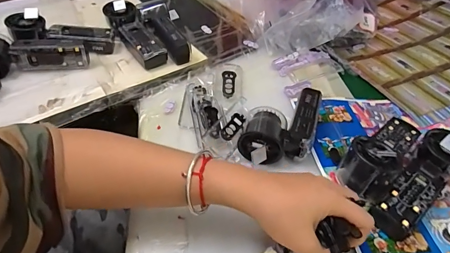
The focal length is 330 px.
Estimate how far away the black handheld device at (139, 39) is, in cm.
59.4
